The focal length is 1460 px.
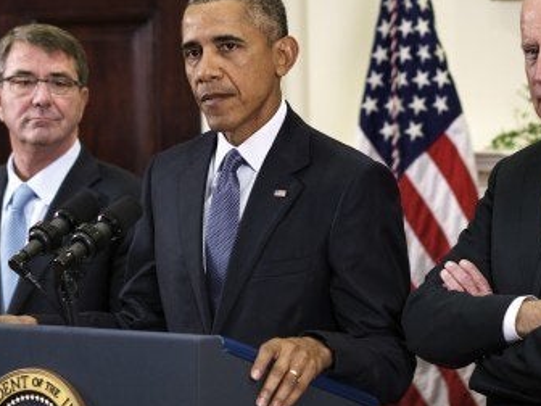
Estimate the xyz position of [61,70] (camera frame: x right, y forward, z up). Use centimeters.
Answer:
(-54, 377, 35)

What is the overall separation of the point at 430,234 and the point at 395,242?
1781mm

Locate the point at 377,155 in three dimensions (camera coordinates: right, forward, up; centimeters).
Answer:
(35, 484, 16)

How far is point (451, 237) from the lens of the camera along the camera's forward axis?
4690mm

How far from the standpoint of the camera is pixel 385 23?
4.89 metres

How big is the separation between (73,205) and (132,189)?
1037 millimetres

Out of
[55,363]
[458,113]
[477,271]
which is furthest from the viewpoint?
[458,113]

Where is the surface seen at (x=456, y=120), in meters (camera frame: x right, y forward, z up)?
(0.60, 4.76, 0.27)

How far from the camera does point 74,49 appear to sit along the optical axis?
3845mm

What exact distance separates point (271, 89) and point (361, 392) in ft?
2.42

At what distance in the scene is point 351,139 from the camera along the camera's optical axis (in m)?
5.17

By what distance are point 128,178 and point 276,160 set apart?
2.82 ft

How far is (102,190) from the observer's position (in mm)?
3678

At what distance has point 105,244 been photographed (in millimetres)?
2539

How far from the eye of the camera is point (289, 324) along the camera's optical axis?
2904 mm

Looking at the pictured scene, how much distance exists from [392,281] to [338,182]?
0.73ft

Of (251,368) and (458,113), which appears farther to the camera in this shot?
(458,113)

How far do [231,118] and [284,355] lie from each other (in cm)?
71

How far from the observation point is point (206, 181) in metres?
3.06

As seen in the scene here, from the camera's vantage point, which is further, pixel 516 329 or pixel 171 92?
pixel 171 92

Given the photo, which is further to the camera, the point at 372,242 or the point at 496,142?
the point at 496,142

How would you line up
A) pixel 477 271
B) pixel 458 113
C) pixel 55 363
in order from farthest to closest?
pixel 458 113, pixel 477 271, pixel 55 363

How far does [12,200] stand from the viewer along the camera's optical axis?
12.1 feet
